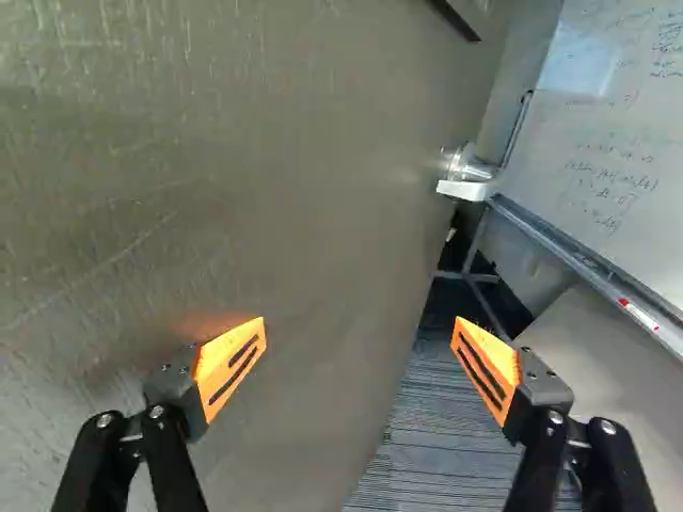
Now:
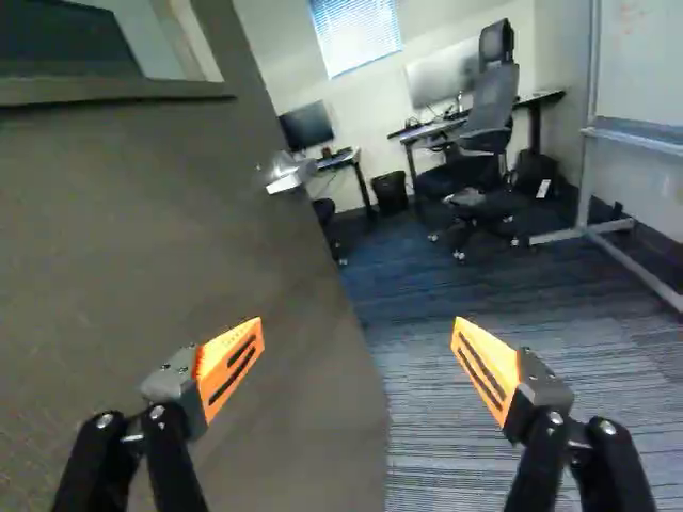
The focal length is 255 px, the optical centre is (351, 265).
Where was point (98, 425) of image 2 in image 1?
on the gripper
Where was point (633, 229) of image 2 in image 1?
[497, 285]
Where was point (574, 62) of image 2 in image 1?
[499, 145]
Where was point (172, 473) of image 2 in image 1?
on the gripper
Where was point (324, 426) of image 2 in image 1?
hidden
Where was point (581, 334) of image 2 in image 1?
[439, 352]
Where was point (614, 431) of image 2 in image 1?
on the gripper
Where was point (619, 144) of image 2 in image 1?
[507, 219]
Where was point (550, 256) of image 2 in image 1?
[437, 288]
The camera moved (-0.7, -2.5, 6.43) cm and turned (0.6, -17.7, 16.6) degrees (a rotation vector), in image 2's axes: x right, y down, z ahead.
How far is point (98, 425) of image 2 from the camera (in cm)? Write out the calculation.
Same point in image 1: it moves with the camera, so can't triangulate
Estimated depth ≈ 9.7 cm
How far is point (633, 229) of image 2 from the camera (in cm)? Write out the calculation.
Same point in image 1: (497, 285)
Lens distortion: too large to triangulate
Estimated depth ≈ 139.2 cm
